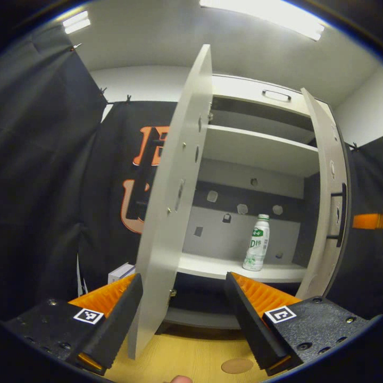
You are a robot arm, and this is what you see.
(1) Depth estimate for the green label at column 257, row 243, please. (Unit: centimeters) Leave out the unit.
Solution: 47.5
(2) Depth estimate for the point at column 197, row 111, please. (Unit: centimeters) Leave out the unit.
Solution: 27.4
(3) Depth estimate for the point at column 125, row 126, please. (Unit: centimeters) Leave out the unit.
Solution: 99.9
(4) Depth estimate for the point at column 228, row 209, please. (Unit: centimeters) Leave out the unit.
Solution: 69.8
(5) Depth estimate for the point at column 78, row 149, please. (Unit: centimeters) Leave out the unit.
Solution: 78.8
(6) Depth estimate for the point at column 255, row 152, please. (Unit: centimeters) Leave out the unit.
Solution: 58.3
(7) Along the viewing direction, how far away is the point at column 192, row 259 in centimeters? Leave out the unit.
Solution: 52.2
